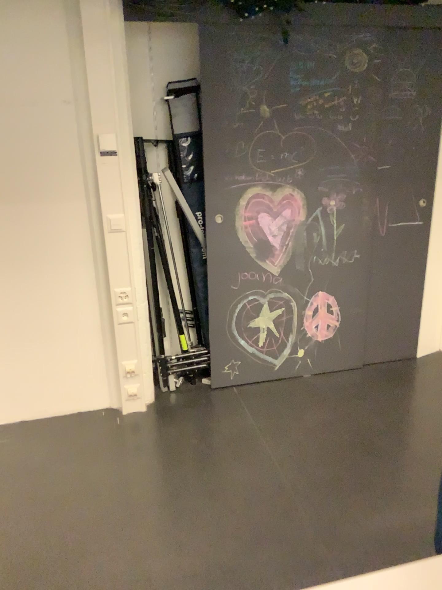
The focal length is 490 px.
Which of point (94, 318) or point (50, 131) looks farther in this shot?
point (94, 318)

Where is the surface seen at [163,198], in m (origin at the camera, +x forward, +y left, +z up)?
(2.89, 0.34, 0.54)

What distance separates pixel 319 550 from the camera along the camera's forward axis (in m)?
1.83

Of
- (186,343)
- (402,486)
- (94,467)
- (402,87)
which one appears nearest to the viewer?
(402,486)

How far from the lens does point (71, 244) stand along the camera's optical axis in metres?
2.53

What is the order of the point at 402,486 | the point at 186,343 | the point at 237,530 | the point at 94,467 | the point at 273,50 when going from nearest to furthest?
the point at 237,530, the point at 402,486, the point at 94,467, the point at 273,50, the point at 186,343

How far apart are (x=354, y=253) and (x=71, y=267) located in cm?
165

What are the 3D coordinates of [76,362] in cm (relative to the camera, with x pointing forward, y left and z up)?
(272, 81, -41)

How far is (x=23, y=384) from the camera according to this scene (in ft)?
8.81

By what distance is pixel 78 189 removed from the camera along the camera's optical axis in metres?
2.46

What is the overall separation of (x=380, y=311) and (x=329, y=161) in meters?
1.04

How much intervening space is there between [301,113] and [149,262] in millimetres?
1223

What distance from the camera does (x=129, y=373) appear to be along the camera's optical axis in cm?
272

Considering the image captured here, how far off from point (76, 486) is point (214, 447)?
2.22ft

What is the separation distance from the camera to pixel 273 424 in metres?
2.62

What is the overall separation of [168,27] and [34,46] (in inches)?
29.8

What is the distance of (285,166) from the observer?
2.70 meters

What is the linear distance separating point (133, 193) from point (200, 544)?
1618 mm

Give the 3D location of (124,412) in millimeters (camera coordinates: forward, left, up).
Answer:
(2770, 544, -704)

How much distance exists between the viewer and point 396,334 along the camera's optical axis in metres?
3.27

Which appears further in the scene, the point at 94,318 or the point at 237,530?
the point at 94,318

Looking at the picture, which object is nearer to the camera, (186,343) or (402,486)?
(402,486)

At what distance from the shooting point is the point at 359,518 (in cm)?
197
